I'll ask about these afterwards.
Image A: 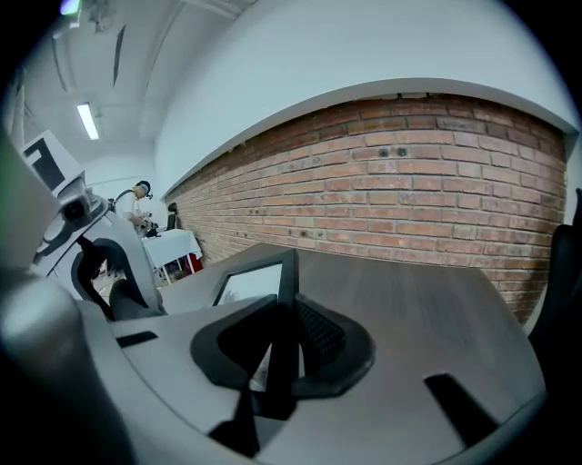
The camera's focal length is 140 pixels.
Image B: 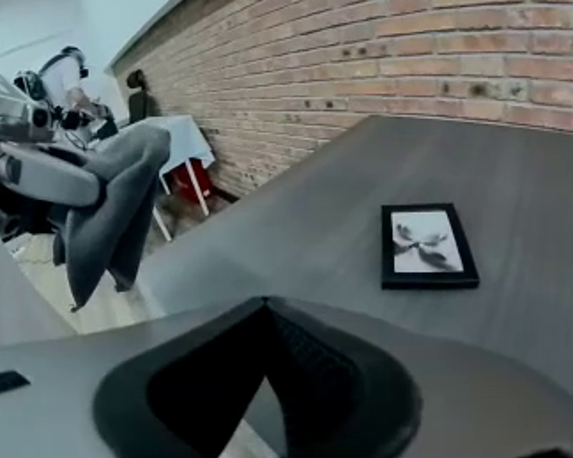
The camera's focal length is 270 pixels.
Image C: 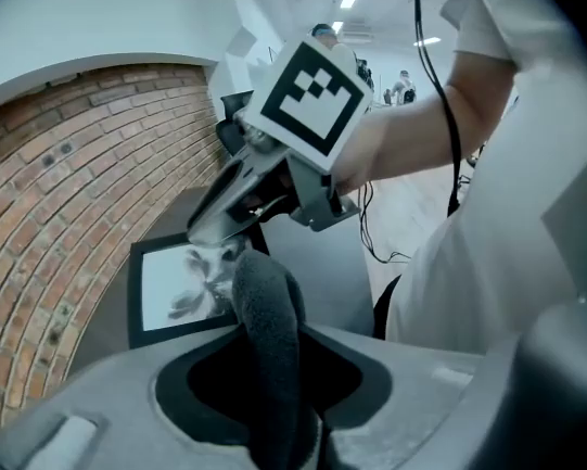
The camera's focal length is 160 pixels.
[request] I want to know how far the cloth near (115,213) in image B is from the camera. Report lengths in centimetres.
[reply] 17.4 cm
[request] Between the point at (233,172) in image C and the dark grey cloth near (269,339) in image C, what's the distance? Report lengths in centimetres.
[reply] 15.6 cm
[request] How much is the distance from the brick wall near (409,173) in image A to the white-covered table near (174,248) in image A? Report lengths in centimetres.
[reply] 217.1 cm
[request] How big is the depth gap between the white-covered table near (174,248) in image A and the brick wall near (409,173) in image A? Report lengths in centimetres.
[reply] 100.7 cm
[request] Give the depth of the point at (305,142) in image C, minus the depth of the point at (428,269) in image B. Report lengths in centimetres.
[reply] -21.5 cm
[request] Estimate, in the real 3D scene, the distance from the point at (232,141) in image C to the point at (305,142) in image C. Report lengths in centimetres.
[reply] 98.8 cm
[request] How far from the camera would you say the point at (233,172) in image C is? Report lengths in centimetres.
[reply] 16.1 cm
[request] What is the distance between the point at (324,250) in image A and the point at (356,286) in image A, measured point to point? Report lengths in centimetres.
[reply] 29.6 cm
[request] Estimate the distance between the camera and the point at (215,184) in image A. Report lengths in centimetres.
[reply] 114.5 cm
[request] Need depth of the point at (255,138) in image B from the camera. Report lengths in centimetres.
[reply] 137.8 cm
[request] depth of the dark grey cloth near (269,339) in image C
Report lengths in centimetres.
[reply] 8.2 cm
